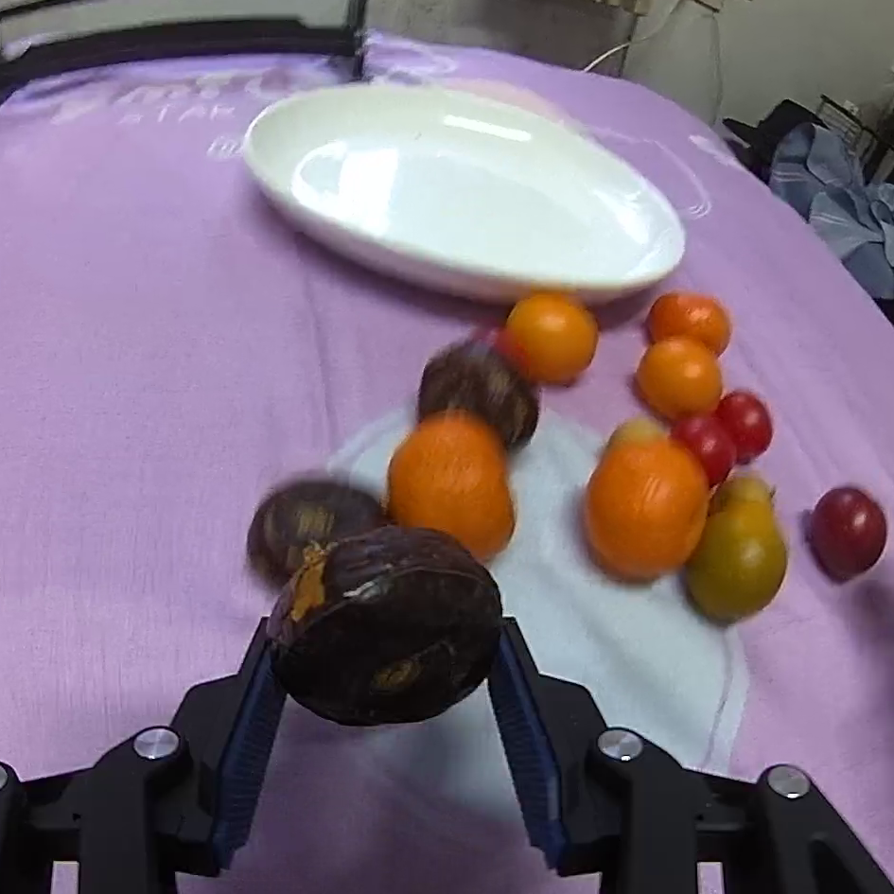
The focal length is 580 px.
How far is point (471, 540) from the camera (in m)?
0.158
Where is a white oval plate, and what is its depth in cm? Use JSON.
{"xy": [462, 191], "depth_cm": 31.3}
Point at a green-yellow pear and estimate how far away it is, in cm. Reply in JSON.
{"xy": [741, 555], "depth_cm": 16.3}
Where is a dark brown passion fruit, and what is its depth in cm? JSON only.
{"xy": [391, 626], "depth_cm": 9.6}
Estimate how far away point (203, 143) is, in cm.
31.4
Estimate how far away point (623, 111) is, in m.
0.470
